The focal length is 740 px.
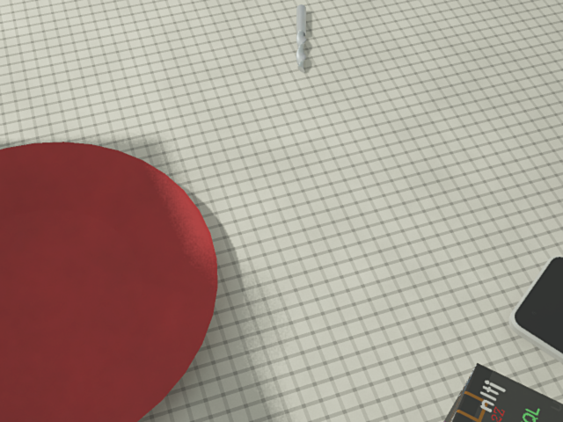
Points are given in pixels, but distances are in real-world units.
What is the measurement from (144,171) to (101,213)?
43 mm

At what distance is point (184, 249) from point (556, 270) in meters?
0.256

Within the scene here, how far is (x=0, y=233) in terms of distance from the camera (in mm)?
519

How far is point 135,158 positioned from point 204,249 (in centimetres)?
9.5

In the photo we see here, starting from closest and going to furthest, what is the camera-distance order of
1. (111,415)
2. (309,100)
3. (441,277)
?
(111,415) → (441,277) → (309,100)

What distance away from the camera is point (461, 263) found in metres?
0.519

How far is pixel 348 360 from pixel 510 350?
10.6cm

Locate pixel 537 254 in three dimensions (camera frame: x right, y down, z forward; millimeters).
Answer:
(182, 31, 525)

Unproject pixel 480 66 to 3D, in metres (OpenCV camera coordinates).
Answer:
(0.172, -0.125, 0.639)

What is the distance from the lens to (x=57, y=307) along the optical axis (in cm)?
48.6

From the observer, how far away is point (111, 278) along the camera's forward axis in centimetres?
50.0

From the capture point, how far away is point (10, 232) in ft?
1.705

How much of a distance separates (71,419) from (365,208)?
0.818 ft

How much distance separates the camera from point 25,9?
0.667 metres

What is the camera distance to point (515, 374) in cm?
47.1

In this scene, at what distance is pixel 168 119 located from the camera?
1.945 ft

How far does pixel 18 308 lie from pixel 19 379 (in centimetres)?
5.1

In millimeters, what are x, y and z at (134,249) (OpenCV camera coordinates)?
(-102, 27, 514)

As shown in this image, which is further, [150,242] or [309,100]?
[309,100]

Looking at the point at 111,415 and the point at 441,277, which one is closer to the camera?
the point at 111,415

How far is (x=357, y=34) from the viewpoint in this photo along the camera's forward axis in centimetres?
65.9

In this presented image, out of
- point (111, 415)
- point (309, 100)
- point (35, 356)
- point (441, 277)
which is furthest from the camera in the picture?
point (309, 100)
